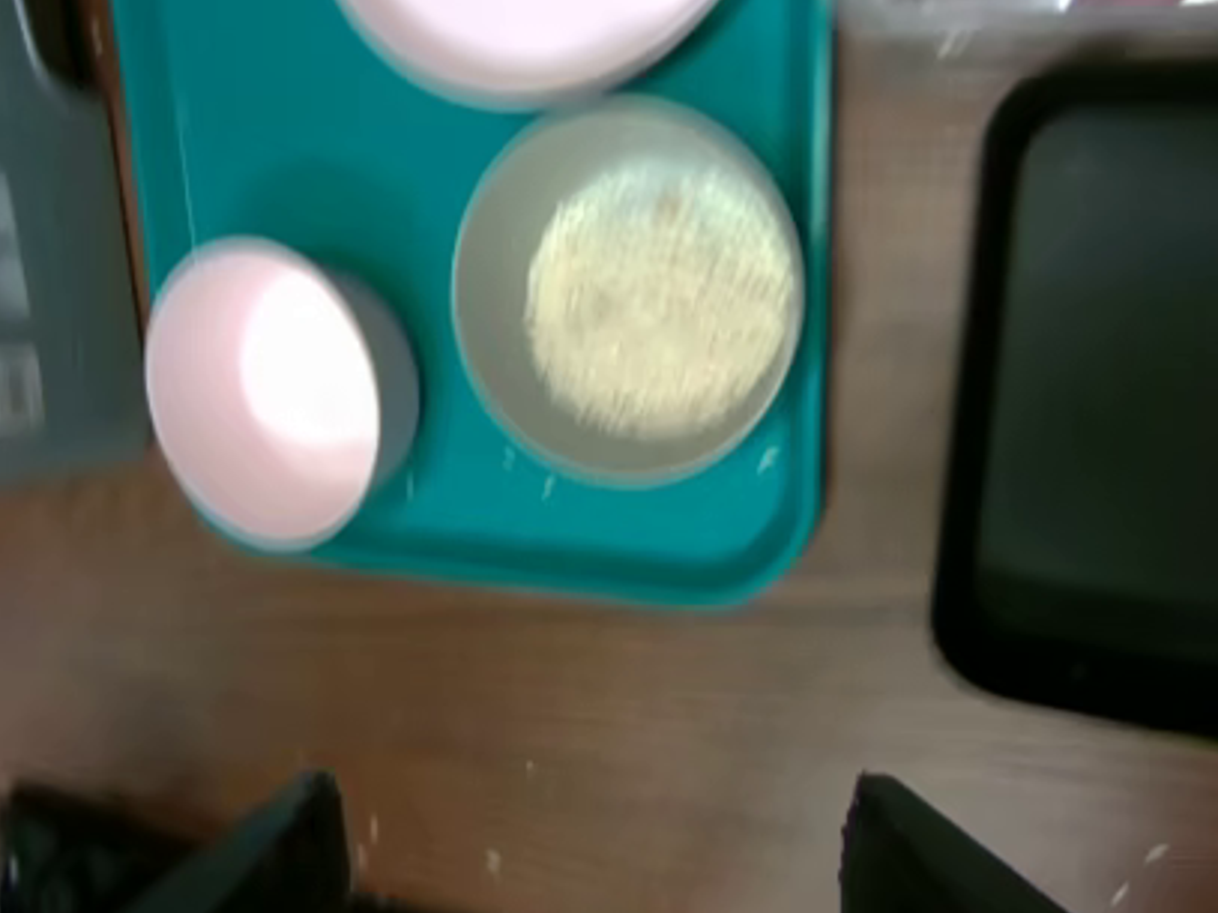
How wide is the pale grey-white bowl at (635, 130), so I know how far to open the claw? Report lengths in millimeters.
Measured across, the pale grey-white bowl at (635, 130) comes to 122 millimeters.
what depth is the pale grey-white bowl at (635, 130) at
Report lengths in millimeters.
The estimated depth of the pale grey-white bowl at (635, 130) from the camera is 313 millimeters.
